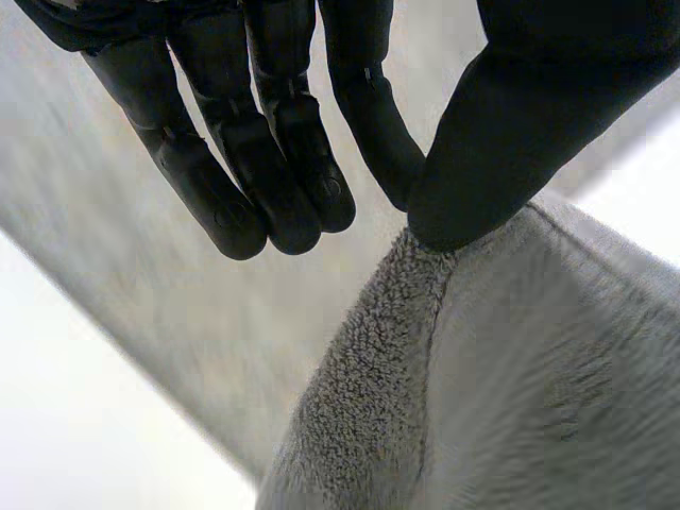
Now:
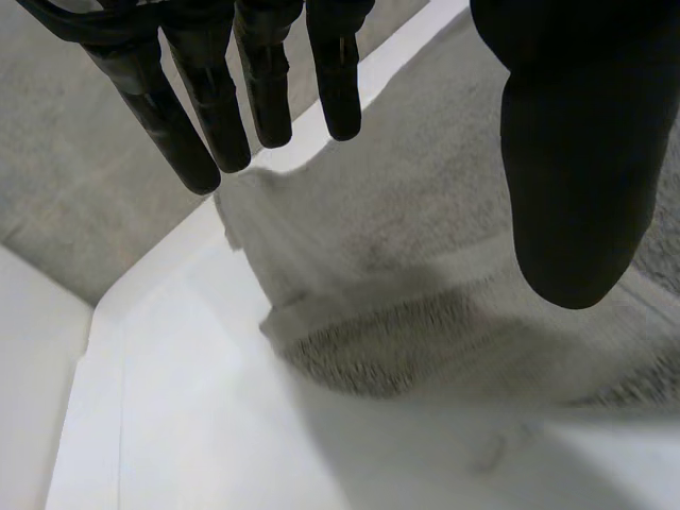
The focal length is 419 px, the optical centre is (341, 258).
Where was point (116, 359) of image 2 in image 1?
out of view
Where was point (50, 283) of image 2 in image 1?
[221, 456]
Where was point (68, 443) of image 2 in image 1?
out of view
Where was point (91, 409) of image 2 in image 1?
out of view
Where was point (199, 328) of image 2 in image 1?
out of view
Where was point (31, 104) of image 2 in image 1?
[234, 263]
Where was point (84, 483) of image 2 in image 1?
out of view
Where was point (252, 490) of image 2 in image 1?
out of view
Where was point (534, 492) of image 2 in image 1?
out of view
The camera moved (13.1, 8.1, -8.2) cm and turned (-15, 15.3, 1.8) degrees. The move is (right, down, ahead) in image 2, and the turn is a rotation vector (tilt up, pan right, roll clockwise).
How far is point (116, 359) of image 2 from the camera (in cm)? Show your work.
Match in image 1: out of view, so can't triangulate
Depth ≈ 41.7 cm
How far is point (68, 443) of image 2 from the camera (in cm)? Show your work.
Match in image 1: out of view, so can't triangulate
Depth ≈ 35.0 cm
